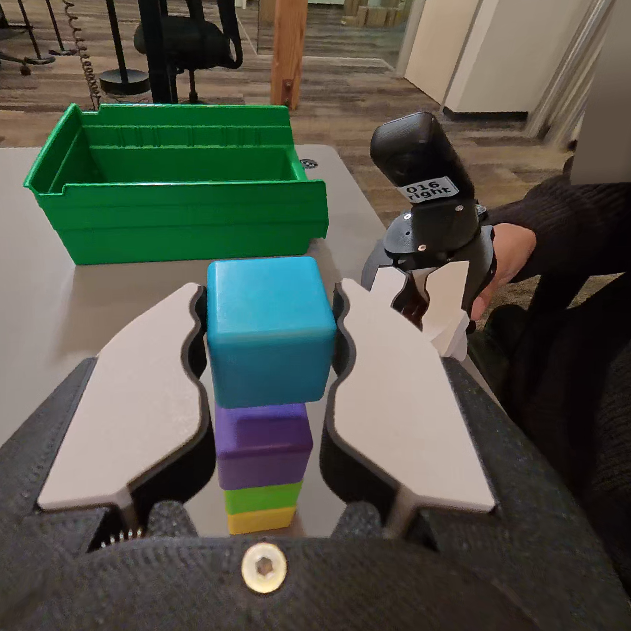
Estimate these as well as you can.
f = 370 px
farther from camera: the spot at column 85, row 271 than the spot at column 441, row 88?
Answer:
No.
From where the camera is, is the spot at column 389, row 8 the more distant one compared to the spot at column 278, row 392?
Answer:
Yes.
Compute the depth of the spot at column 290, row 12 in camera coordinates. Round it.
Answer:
235 centimeters.
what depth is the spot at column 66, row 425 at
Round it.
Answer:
7 centimeters.
